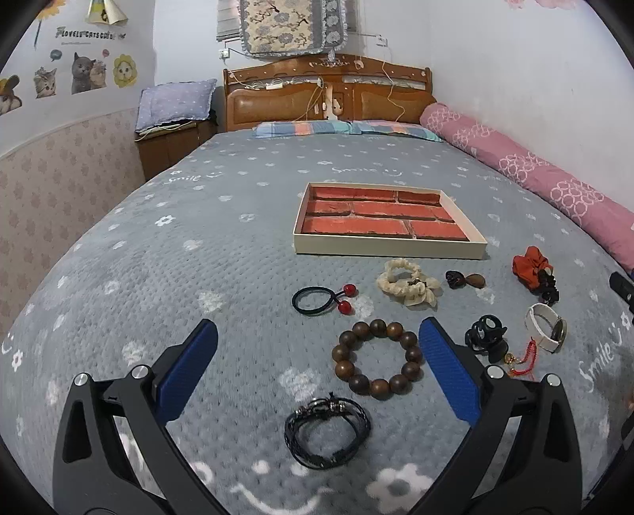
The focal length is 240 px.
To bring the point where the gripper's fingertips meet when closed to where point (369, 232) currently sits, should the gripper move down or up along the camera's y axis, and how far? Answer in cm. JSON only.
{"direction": "up", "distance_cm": 7.1}

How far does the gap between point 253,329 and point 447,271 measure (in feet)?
0.902

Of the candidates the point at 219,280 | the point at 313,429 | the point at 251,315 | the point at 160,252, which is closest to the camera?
the point at 313,429

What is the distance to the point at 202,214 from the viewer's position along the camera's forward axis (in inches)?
19.88

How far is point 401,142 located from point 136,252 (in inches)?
54.97

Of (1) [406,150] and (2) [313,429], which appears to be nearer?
(2) [313,429]

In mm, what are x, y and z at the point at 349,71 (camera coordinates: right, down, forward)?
(269, -1503, 1619)

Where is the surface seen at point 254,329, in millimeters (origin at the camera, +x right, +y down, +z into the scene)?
(-71, 87, 265)

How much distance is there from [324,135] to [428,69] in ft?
4.492

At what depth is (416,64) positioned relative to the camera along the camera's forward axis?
1586 millimetres

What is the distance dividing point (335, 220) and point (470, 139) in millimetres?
1285

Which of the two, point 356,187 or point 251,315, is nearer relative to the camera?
point 251,315

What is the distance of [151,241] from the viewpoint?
41.1 cm

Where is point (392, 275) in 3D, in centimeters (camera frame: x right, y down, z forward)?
(10.2, 3.1, 32.3)

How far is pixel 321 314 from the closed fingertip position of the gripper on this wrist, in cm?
16.2

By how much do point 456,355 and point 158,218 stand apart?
621 mm

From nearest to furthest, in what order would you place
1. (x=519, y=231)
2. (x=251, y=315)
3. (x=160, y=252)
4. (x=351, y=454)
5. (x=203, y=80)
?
(x=351, y=454)
(x=251, y=315)
(x=160, y=252)
(x=519, y=231)
(x=203, y=80)

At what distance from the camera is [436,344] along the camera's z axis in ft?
0.319

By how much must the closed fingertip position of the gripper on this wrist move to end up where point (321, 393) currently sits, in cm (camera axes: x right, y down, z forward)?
(0.4, 9.8, 7.3)

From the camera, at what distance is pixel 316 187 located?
563 millimetres

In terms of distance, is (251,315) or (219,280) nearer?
(251,315)

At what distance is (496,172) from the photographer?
92.0 cm

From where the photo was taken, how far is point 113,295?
282 mm

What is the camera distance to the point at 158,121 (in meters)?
1.402

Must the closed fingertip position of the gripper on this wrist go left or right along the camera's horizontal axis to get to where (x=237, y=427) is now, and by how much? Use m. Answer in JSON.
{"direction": "left", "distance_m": 0.069}

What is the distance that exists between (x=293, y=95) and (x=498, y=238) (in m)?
1.794

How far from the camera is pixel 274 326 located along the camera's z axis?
27.1 cm
